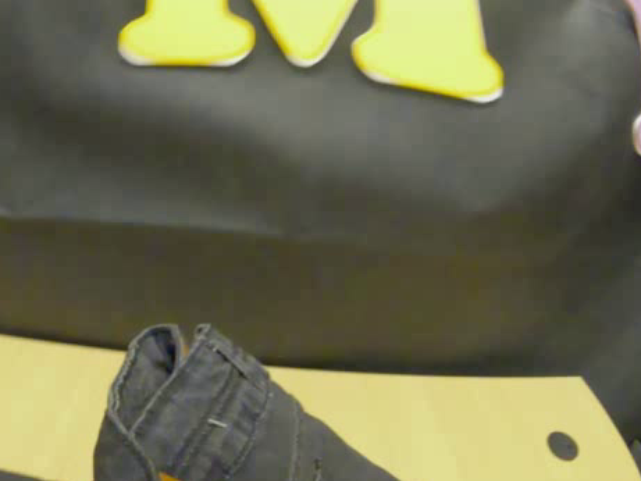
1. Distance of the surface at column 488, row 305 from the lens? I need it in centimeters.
52.2
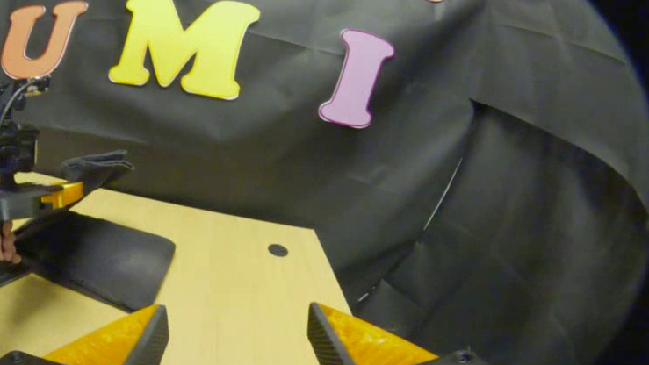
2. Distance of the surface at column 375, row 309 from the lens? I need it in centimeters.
98.6
